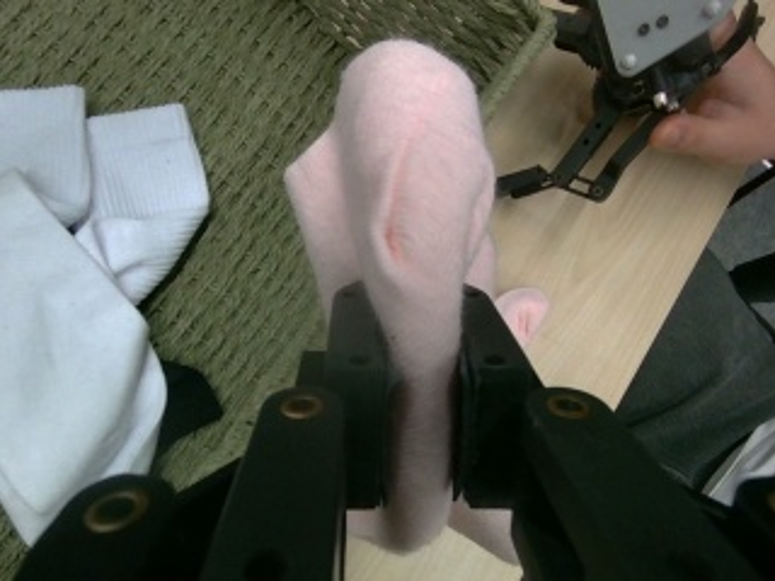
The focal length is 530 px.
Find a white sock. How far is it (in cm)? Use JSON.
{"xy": [151, 199], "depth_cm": 26.8}
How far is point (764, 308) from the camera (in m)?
1.23
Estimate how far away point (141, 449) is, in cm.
23.6
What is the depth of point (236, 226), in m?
0.29
